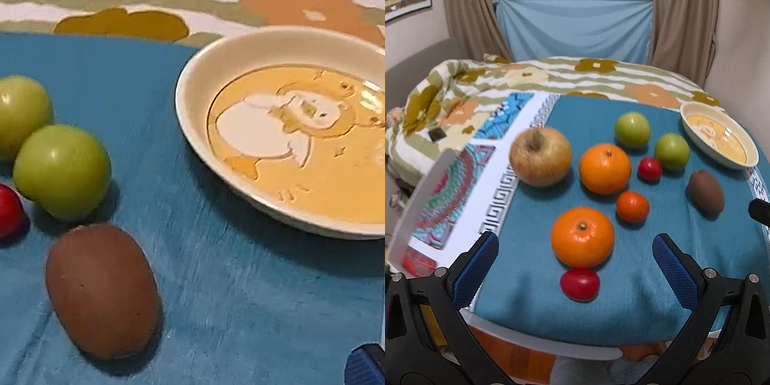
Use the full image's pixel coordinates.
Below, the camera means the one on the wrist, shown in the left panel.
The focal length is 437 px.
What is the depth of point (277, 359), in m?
0.20
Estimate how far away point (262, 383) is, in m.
0.19
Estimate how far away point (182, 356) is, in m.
0.20
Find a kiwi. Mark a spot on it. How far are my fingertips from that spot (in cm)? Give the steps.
Where the fingertips would meet: at (161, 346), depth ≈ 12.9 cm
Kiwi: at (103, 299), depth ≈ 18.3 cm
Forward = object depth − fingertip depth = 18.3 − 12.9 = 5.4 cm
Right of the fingertips ≈ -2.4 cm
Down from the fingertips ≈ -0.5 cm
Distance = √(forward² + right² + down²) = √(5.4² + (-2.4)² + (-0.5)²) = 5.9 cm
